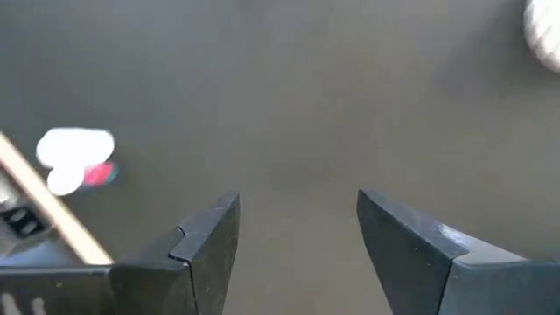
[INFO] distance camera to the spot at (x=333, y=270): 30.4 cm
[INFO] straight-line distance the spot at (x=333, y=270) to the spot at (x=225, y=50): 26.4 cm
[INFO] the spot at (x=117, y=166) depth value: 32.5 cm
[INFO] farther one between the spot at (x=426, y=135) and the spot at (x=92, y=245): the spot at (x=92, y=245)
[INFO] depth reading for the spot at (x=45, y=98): 33.2 cm
